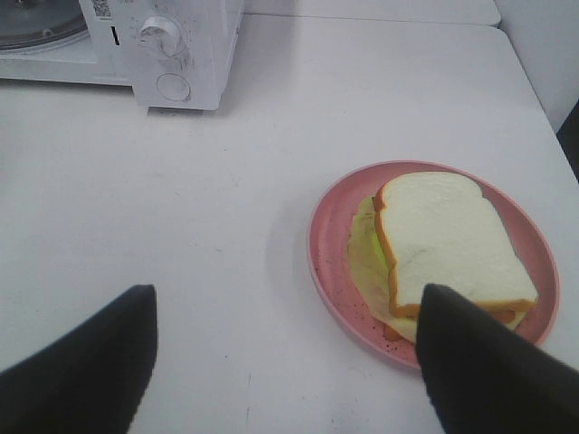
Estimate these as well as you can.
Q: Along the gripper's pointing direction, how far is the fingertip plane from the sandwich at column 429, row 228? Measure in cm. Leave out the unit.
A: 23.4
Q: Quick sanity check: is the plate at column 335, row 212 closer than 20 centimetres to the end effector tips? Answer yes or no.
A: no
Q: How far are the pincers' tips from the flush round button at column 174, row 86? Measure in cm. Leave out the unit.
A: 42.3
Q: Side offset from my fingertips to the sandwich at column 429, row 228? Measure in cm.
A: right: 12.0
